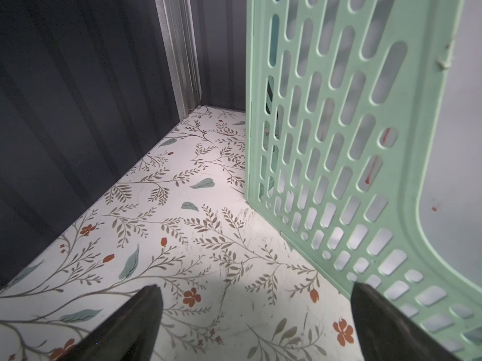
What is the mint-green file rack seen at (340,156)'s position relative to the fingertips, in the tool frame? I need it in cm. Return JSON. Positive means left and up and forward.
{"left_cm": -5.5, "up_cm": 4.3, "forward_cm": 5.7}
